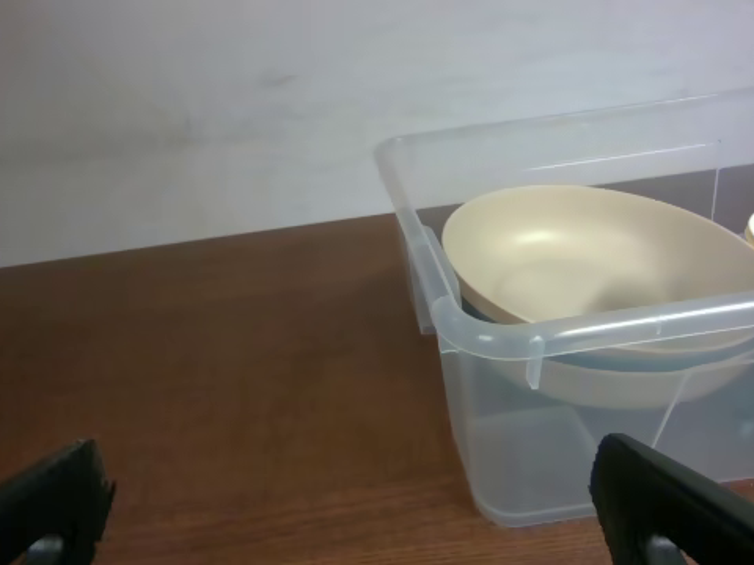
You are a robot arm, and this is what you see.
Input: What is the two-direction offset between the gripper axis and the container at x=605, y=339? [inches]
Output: Right 3.5 inches / down 0.9 inches.
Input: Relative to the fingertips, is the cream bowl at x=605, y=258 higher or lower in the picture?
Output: Higher.
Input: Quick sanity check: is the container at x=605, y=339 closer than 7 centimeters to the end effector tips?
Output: No.
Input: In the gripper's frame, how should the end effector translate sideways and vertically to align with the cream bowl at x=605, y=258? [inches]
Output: Right 7.8 inches / down 3.4 inches.
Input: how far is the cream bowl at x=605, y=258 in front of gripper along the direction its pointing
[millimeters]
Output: 299 millimeters.
